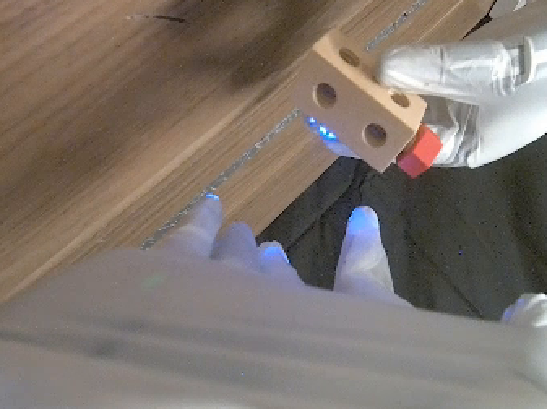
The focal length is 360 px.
Q1. Which side of the image is free of the red cap at <414, 161>, right or left?
A1. Left

Q2. In photo terms, if a rope tied to the red cap at <414, 161> is pulled leftwards, does the red cap at <414, 161> move toward the centre or away from the centre?
A2. Toward the centre

